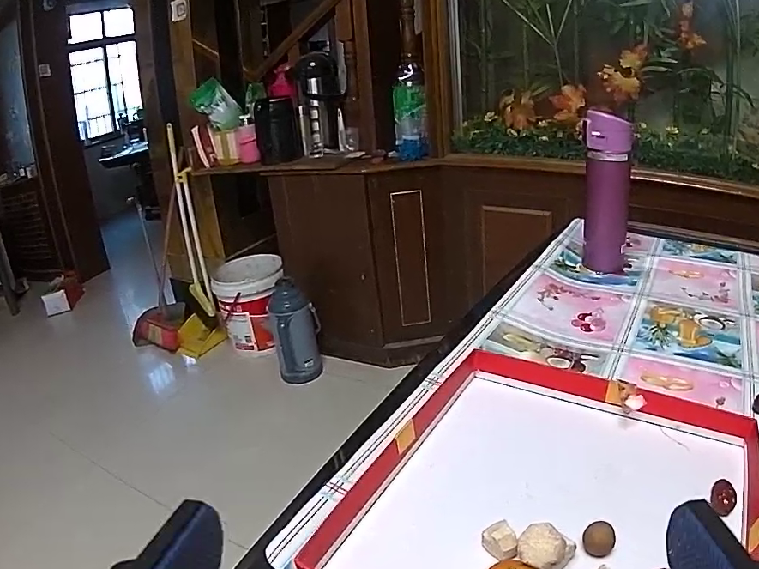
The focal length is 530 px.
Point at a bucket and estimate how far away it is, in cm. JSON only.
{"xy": [244, 281], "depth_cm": 189.1}
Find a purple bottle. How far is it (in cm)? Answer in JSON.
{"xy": [607, 133], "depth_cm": 61.4}
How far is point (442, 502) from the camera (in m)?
0.356
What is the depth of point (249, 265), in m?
1.972
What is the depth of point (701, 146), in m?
1.322
